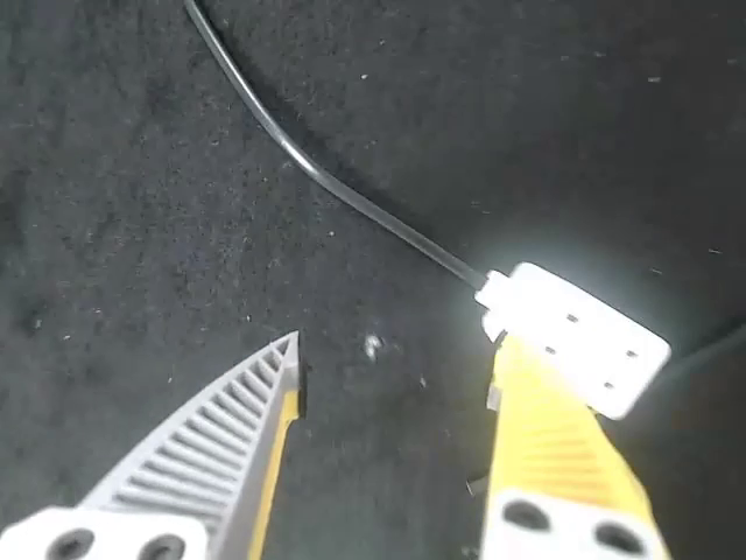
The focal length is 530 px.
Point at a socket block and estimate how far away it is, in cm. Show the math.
Position in the image: (578, 335)
Edges: (488, 279), (646, 386)
Apparent size = sqrt((646 - 488)^2 + (386 - 279)^2) = 191 px
Actual size ≈ 5.5 cm
Depth = focal length * actual size / apparent size = 530 * 5.5 / 191 = 15.3 cm
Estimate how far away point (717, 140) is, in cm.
16.5
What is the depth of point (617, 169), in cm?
16.7
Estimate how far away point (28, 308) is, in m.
0.183
